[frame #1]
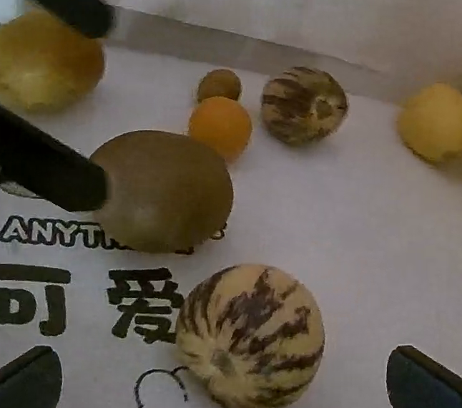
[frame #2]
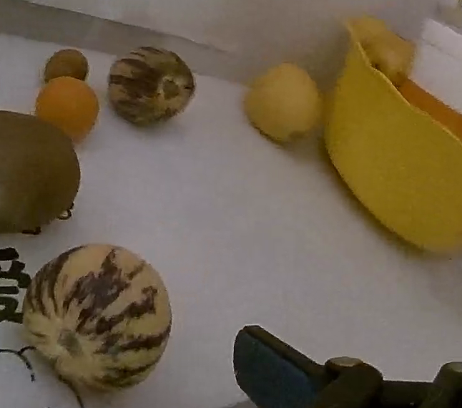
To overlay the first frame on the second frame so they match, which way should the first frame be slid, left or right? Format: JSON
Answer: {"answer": "left"}
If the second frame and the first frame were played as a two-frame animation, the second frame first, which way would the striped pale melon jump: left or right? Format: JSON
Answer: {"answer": "right"}
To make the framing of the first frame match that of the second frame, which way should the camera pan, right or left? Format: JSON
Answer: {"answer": "right"}
